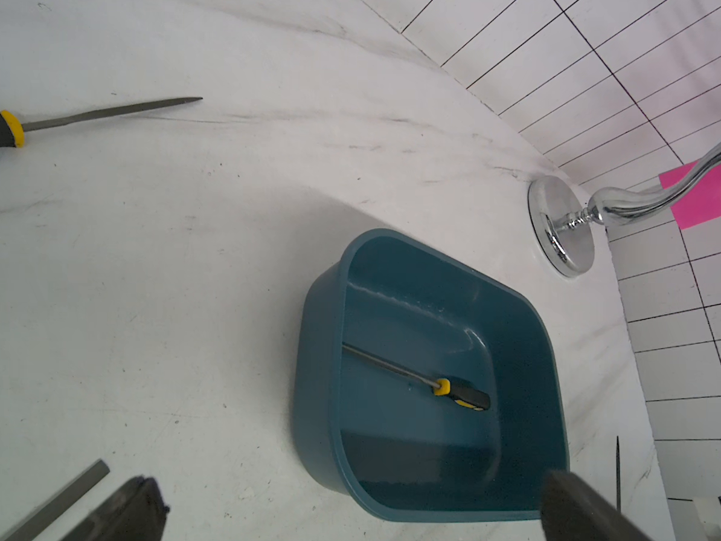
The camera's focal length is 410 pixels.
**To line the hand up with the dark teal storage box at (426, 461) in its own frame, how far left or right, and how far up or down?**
7.2 centimetres to the right and 19.3 centimetres down

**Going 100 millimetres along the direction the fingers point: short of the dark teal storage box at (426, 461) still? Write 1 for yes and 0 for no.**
1

